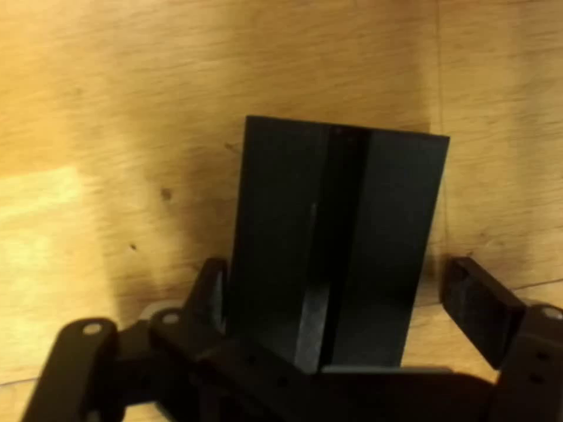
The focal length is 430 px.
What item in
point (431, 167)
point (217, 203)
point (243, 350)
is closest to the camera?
point (243, 350)

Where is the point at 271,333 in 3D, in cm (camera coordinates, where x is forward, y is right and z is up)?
(13.9, -0.3, -4.0)

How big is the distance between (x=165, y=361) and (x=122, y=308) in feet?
0.173

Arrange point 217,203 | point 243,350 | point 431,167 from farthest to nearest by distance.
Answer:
point 217,203 → point 431,167 → point 243,350

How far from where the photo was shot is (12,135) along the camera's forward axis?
0.135 m

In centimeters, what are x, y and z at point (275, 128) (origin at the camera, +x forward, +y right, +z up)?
(12.3, -0.2, 2.4)

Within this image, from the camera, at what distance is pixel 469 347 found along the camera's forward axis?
0.575ft

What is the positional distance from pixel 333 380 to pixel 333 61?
9.8 centimetres

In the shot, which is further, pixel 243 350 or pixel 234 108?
pixel 234 108

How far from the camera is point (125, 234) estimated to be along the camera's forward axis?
0.147 meters

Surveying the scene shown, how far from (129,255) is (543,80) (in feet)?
0.505

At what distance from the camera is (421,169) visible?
12.8 centimetres

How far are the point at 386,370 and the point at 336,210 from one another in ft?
0.171

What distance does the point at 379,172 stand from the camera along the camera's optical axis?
12.6 centimetres

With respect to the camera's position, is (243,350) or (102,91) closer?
(243,350)

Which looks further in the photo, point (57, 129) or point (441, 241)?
point (441, 241)

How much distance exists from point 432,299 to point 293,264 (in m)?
0.067

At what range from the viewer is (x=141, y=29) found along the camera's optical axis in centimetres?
13.2

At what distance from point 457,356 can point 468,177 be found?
0.073 meters

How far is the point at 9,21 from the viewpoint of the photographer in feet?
0.416

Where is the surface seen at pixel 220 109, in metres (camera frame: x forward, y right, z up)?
(0.141, -0.020, 0.033)

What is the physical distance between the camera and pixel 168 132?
5.53 inches

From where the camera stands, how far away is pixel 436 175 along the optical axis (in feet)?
0.425
